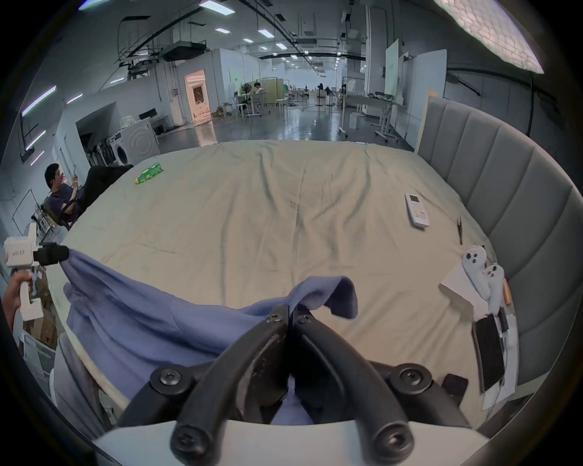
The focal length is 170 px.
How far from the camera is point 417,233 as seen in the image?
34.2 centimetres

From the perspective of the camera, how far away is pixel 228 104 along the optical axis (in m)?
4.634

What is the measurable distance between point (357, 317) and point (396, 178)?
0.503 metres

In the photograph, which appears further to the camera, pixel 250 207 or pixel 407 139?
pixel 407 139

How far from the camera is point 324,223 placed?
1.230 feet

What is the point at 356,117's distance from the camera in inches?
107.75

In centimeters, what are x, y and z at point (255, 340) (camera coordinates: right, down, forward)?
(-1.6, 4.9, 6.8)

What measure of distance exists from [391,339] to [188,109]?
8.180m

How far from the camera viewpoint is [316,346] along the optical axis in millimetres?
66

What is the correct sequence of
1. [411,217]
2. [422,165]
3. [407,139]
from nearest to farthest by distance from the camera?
[411,217], [422,165], [407,139]

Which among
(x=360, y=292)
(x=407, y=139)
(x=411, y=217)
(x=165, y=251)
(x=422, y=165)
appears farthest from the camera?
(x=407, y=139)

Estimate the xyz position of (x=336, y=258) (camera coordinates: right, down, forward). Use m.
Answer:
(0.084, 0.047, 0.311)

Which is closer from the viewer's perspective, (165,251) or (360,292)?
(360,292)

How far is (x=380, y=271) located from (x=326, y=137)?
9.239 feet

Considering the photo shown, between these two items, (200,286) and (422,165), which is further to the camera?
(422,165)

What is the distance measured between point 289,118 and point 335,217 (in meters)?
4.492

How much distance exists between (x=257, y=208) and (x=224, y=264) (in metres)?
0.167

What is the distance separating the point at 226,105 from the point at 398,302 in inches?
266.87

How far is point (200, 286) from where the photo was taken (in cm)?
27.7

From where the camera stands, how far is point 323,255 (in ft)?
1.043

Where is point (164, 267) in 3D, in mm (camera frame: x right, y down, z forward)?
(-274, 73, 301)

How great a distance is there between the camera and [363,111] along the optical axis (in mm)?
4241

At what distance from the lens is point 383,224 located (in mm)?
367
